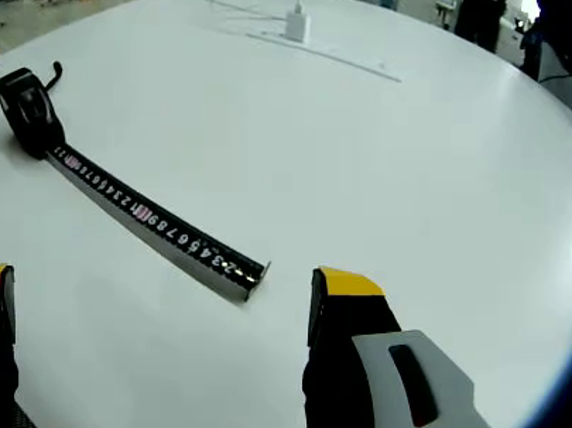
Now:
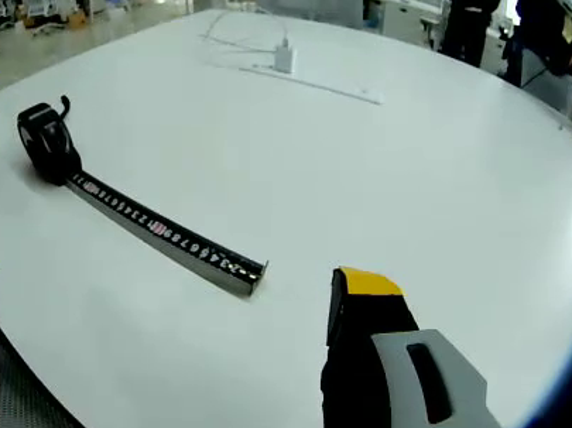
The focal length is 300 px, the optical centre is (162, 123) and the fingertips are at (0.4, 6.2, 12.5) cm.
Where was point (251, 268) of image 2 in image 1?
[249, 269]
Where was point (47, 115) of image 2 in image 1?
[25, 80]
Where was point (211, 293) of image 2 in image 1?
[199, 295]
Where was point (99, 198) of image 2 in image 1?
[80, 175]
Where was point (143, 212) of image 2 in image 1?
[126, 193]
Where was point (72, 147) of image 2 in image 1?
[54, 117]
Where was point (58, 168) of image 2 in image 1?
[39, 140]
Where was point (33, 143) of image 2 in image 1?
[10, 112]
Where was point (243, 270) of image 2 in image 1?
[239, 270]
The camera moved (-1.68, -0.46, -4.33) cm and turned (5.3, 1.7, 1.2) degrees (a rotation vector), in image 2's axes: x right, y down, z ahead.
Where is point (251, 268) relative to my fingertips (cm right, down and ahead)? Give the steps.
Same point in image 1: (249, 269)
Lens distortion: too large to triangulate
Depth by eye ≈ 21.0 cm
Right of the camera ≈ 7.0 cm
Down from the camera ≈ 11.4 cm
From the fingertips = (right, down, depth) - fingertips = (7.0, 11.4, 21.0) - (0.4, 6.2, 12.5) = (6.6, 5.2, 8.5) cm
Would the fingertips close on that exact spot? no
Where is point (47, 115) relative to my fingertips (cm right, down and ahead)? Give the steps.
Same point in image 1: (25, 80)
Lens distortion: too large to triangulate
Depth by eye ≈ 32.2 cm
Right of the camera ≈ -13.1 cm
Down from the camera ≈ -1.0 cm
From the fingertips = (right, down, depth) - fingertips = (-13.1, -1.0, 32.2) - (0.4, 6.2, 12.5) = (-13.5, -7.2, 19.7) cm
Would the fingertips close on that exact spot? no
